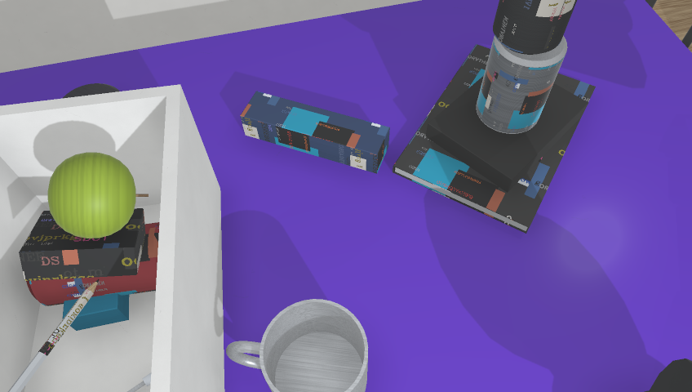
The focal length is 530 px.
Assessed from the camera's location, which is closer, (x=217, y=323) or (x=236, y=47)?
(x=217, y=323)

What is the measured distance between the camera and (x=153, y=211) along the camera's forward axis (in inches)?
24.12

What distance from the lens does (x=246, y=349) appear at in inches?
17.86

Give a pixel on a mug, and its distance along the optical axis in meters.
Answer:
(309, 349), 0.518 meters

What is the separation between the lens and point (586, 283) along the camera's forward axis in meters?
0.555

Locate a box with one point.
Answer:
(80, 252)

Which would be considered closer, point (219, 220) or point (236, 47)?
point (219, 220)

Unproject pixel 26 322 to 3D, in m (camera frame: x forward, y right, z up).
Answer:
(0.522, -0.314, -0.125)

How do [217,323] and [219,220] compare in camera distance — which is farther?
[219,220]

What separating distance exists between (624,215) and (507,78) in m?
0.210

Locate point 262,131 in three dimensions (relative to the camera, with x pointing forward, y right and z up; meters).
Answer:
(0.655, -0.103, 0.080)

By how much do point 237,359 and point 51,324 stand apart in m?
0.209

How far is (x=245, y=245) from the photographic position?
589 millimetres

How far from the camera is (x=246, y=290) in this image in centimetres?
55.9

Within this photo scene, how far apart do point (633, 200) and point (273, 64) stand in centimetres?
49.1

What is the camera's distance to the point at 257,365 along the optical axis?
492 mm

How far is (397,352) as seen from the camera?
51.9 centimetres

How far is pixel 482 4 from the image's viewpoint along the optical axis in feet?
2.665

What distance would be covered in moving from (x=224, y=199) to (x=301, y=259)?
12.3 cm
